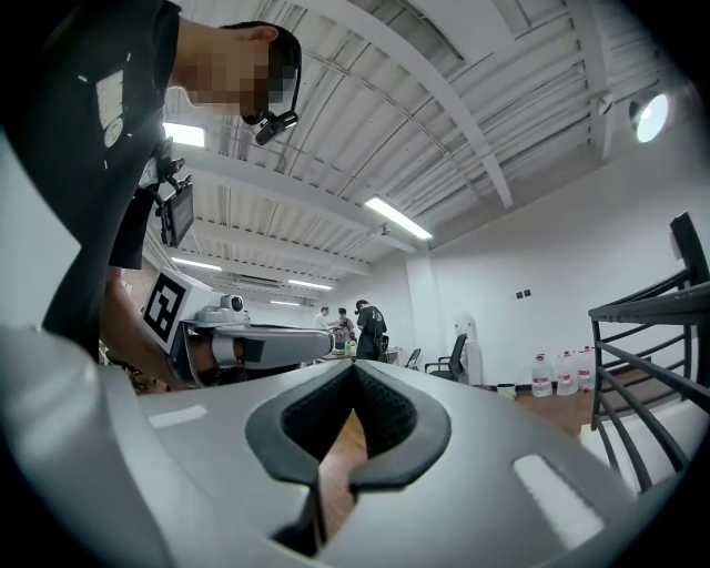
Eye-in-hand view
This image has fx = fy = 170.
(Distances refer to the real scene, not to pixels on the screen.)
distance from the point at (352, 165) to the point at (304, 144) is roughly 0.59m
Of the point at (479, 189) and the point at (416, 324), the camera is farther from the point at (416, 324).
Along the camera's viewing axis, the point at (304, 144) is 1.45m out.
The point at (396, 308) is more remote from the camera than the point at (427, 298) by 0.69m.
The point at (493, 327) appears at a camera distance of 1.92m.
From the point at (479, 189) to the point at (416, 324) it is 2.38m.
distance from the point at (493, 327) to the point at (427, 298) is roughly 1.12m
